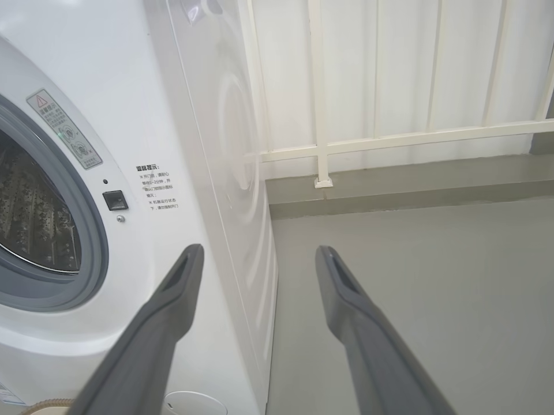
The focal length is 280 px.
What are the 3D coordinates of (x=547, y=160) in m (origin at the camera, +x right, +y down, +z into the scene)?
(1.063, -0.184, 1.189)

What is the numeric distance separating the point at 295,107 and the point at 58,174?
0.99 meters

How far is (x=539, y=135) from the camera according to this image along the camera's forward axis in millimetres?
1223

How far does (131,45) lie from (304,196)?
980 millimetres

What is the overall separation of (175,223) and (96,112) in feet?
0.39

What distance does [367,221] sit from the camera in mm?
1078

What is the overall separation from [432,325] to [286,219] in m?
0.65

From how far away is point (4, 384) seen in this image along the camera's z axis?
18.58 inches

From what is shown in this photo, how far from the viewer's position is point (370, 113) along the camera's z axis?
116.3 cm

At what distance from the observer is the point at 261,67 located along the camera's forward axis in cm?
110.1

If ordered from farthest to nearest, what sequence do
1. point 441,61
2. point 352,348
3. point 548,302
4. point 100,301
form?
point 441,61 → point 548,302 → point 100,301 → point 352,348

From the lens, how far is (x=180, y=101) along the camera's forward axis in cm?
25.1

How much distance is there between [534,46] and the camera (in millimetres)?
1033

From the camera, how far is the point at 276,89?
1.13 meters

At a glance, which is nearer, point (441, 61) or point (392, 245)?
point (392, 245)

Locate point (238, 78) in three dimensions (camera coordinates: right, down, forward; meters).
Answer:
(-0.068, -0.221, 0.498)

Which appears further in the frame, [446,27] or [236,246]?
[446,27]

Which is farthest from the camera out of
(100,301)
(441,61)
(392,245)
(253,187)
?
(441,61)

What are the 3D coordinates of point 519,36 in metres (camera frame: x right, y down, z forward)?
(0.812, -0.575, 1.024)

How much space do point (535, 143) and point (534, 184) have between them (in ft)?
1.02

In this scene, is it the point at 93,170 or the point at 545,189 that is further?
the point at 545,189

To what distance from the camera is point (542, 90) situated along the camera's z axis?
1088 mm

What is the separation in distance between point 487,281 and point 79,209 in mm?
897
